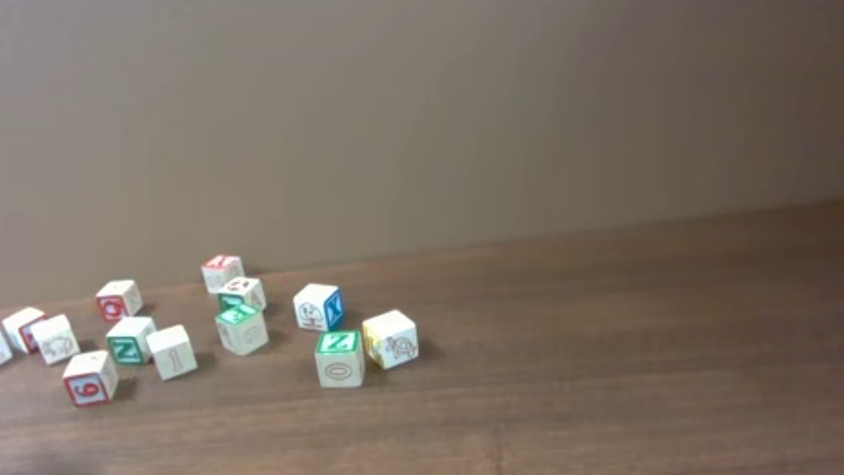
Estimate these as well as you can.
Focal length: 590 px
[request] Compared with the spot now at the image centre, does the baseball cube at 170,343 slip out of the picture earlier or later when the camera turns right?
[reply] earlier
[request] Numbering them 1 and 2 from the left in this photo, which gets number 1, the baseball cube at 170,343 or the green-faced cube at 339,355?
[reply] the baseball cube
